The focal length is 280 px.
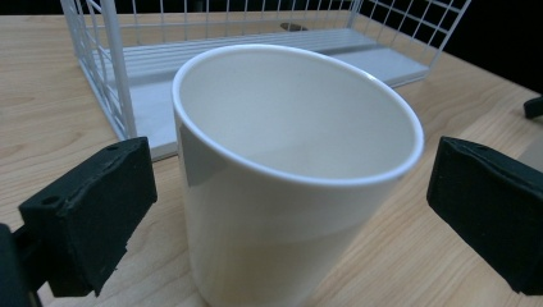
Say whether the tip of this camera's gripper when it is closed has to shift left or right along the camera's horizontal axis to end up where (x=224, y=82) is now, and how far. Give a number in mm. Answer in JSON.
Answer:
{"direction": "left", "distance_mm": 28}

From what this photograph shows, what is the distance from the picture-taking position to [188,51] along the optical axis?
11.15 inches

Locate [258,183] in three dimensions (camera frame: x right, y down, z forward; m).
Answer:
(-0.003, 0.007, 0.060)

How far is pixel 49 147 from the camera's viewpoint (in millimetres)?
179

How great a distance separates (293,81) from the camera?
0.12 m

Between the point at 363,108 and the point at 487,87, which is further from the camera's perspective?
the point at 487,87

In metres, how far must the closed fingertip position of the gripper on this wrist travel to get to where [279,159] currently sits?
0.02

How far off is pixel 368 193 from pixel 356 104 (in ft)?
0.17

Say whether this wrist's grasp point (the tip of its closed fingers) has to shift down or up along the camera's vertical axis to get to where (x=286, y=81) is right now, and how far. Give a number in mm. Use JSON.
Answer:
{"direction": "up", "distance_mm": 37}

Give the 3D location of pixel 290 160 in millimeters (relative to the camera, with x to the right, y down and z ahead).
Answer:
(10, 4, 134)

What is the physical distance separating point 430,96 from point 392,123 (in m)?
0.32

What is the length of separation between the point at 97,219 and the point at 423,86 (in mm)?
416

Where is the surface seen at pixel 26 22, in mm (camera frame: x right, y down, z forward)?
(-264, -142, 298)

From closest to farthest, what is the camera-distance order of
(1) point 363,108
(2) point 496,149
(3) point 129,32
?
(1) point 363,108 → (2) point 496,149 → (3) point 129,32

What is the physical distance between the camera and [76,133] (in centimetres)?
19.2

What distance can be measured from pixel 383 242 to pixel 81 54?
28.6 centimetres

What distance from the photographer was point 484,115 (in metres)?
0.35

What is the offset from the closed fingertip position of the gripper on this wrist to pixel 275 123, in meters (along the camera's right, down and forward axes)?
(-0.008, -0.020, 0.014)

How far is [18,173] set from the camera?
16.1cm

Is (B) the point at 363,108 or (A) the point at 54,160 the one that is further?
(A) the point at 54,160

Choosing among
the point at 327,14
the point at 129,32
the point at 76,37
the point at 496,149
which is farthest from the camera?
the point at 327,14

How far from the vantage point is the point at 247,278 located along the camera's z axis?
9.2 centimetres

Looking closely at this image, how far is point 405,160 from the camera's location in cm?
7.2

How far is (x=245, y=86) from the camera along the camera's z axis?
112 millimetres

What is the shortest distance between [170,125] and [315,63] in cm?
12.5

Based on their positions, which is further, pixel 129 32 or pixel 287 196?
pixel 129 32
